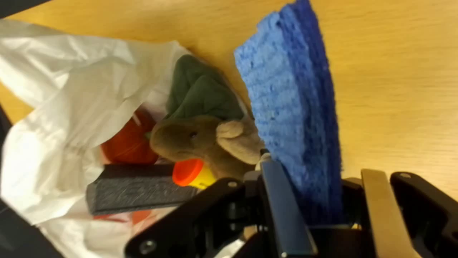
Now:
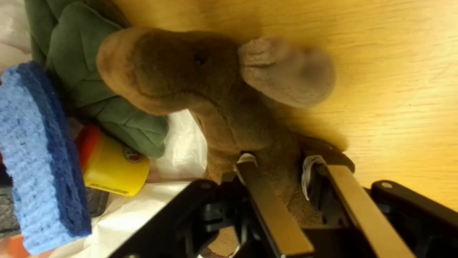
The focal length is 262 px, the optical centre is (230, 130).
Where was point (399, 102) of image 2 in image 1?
[389, 141]
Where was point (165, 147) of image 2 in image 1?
hidden
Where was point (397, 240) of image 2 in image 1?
on the gripper
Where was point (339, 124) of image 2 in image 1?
[348, 152]
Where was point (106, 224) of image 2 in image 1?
hidden
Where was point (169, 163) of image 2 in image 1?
hidden
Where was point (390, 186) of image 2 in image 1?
on the gripper
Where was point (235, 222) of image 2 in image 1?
on the gripper
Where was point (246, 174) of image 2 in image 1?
on the gripper
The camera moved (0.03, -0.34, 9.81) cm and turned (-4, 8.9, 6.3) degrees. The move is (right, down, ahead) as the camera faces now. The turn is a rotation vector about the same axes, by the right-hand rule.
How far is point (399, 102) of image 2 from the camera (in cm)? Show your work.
Match in image 1: (389, 141)
Lens distortion: small
With the camera's turn undone = (389, 141) rotated by (4, -8.9, -6.3) degrees = (337, 108)
Parallax in x = 337 - 399 = -62 px
Pixels from centre = 337 - 230 = 107 px
Depth = (focal length × move right - pixels from centre × move ahead) / parallax = (262 × 0.03 - 107 × 9.81) / (-62) = (7.86 - 1049.67) / (-62) = -1041.81 / (-62) = 16.8 cm
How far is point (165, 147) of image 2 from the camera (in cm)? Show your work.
Match in image 1: hidden, so can't triangulate
Depth by eye ≈ 23.0 cm
